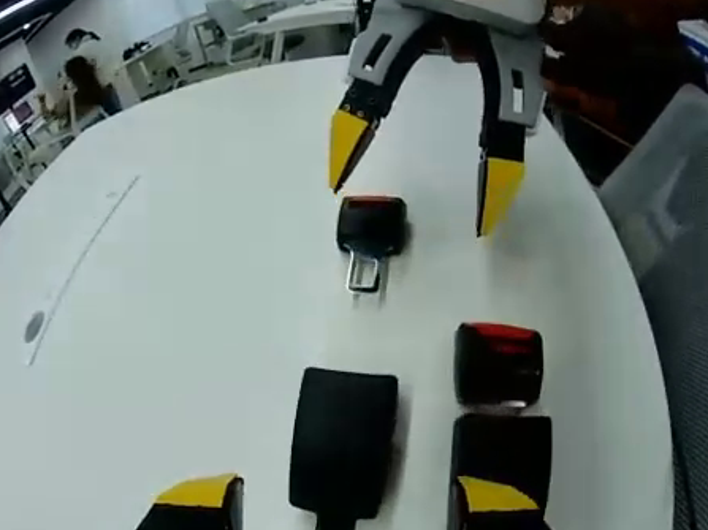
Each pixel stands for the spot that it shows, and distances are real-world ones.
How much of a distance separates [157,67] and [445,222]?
371.5 cm

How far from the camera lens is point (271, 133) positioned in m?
0.39

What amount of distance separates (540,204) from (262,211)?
256mm

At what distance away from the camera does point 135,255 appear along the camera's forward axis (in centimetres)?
27.6

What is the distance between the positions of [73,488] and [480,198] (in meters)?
0.34

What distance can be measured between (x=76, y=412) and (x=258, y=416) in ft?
0.54

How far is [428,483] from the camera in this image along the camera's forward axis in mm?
149

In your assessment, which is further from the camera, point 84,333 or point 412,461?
point 84,333

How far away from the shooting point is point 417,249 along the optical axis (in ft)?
0.82

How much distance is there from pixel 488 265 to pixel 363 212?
10.1cm

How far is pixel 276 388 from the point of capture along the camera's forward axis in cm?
18.9

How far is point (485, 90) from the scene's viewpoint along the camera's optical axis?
168 mm

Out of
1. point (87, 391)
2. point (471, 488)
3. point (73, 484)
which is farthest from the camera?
point (87, 391)

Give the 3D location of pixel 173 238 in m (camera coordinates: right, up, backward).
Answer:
(-0.168, 0.030, -0.284)

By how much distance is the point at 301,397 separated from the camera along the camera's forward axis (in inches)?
6.07

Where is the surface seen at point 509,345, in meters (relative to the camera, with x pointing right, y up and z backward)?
(0.085, -0.041, -0.165)

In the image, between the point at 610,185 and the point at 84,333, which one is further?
the point at 610,185

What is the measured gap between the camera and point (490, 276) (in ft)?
0.76

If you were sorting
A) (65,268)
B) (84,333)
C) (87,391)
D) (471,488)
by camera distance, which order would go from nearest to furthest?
(471,488) < (87,391) < (84,333) < (65,268)

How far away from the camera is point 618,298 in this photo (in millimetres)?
212

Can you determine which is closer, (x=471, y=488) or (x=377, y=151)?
(x=471, y=488)

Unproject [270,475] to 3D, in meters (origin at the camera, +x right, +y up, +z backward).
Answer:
(-0.047, -0.116, -0.156)
